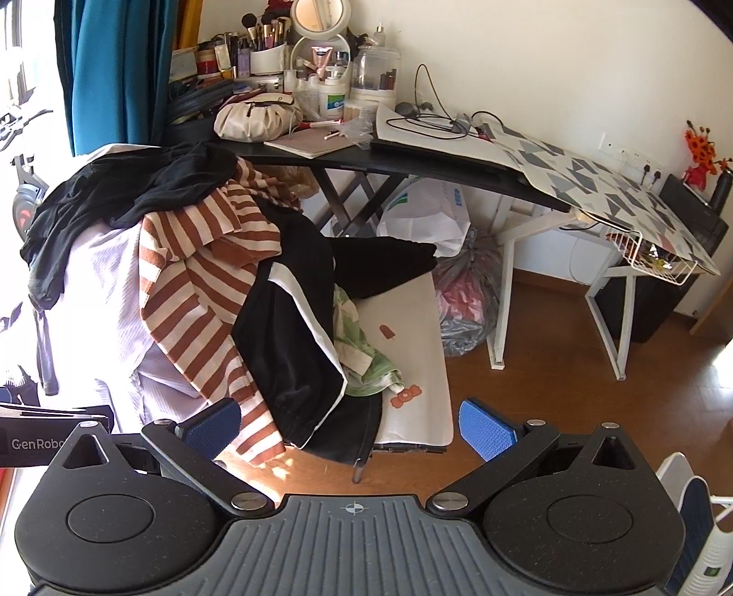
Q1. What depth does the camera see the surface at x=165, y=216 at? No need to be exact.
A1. 16 inches

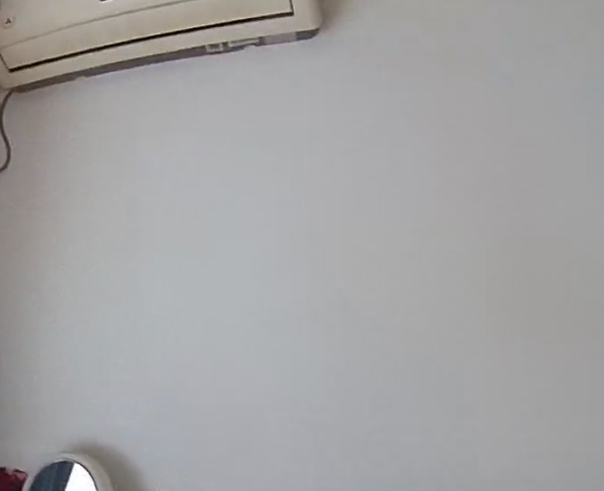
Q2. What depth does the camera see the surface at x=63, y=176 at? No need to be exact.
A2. 56 inches

